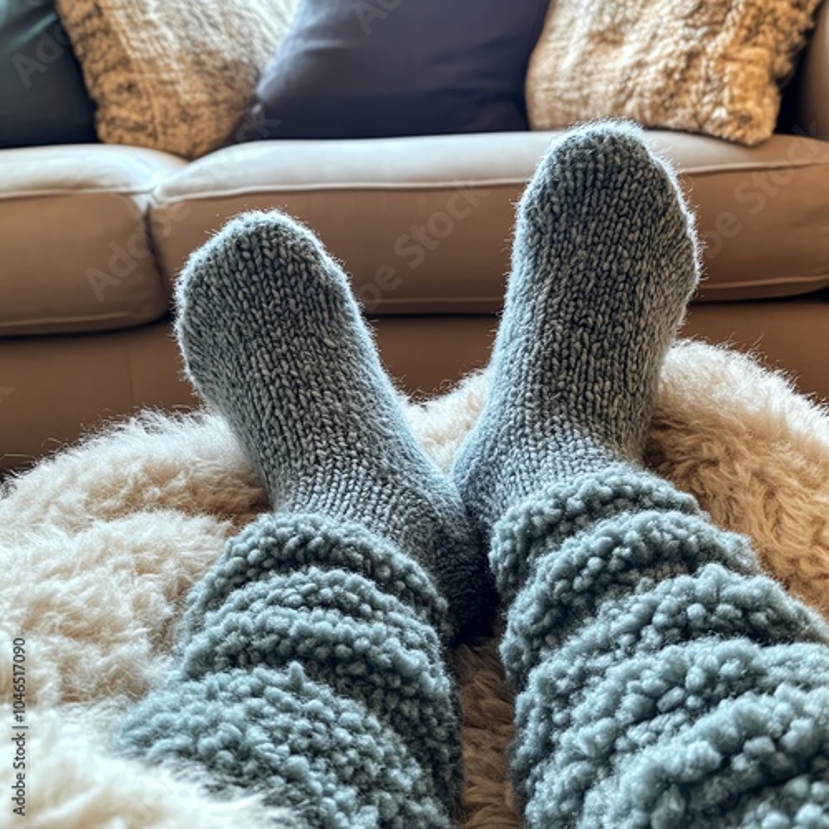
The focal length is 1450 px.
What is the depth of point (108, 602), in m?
0.615
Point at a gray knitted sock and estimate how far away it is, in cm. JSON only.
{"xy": [581, 317], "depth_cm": 74.1}
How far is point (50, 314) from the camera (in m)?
0.926
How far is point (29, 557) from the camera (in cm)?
63.2
